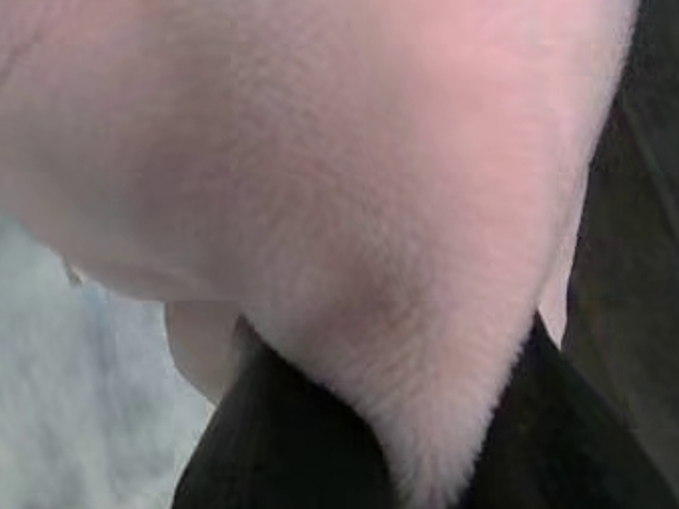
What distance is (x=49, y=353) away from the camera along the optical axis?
0.621m

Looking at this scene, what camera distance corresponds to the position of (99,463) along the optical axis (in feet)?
2.072

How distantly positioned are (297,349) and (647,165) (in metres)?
0.304

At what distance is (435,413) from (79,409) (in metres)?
0.618

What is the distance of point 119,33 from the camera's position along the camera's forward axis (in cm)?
6.1

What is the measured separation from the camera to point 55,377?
624 millimetres

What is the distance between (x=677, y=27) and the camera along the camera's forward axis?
0.967 feet

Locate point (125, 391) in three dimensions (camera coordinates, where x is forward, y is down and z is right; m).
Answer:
(0.633, 0.109, -0.172)

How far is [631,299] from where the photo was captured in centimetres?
38.9

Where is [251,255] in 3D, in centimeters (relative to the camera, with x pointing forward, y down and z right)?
(5.9, 0.0, -0.7)

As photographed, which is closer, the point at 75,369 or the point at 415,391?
the point at 415,391

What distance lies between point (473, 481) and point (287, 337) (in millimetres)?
17

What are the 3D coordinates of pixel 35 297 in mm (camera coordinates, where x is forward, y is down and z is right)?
(615, 33, -240)

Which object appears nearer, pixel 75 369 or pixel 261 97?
pixel 261 97

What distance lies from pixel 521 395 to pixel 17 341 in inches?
24.49

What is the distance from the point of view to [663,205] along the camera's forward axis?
33.8 centimetres

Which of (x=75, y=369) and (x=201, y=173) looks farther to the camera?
(x=75, y=369)

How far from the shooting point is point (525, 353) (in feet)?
0.201

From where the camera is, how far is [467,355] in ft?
0.197

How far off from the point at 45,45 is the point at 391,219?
32 millimetres
